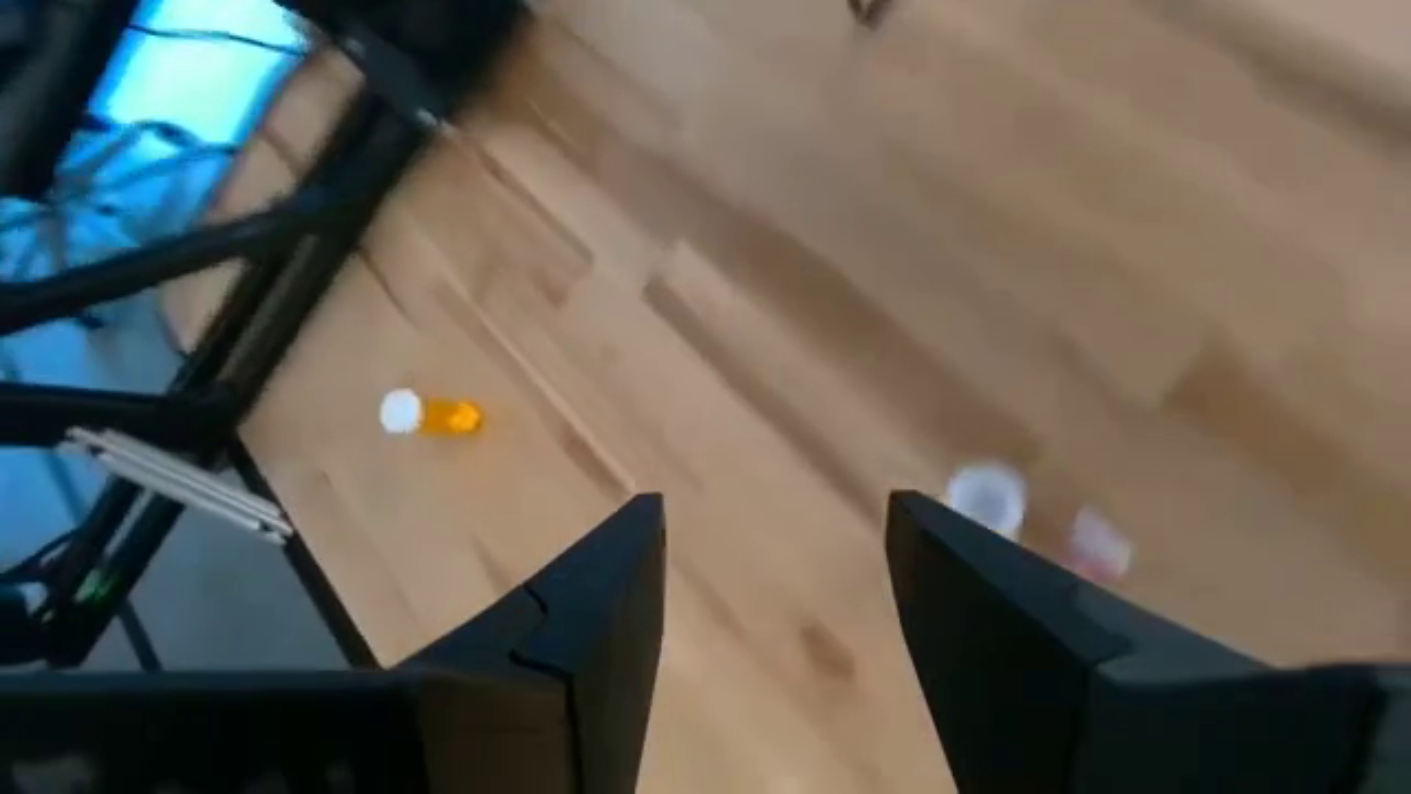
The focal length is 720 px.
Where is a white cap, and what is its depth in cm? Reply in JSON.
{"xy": [986, 492], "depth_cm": 29.2}
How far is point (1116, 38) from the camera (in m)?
0.346
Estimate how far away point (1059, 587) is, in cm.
7.3
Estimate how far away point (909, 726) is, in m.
0.352
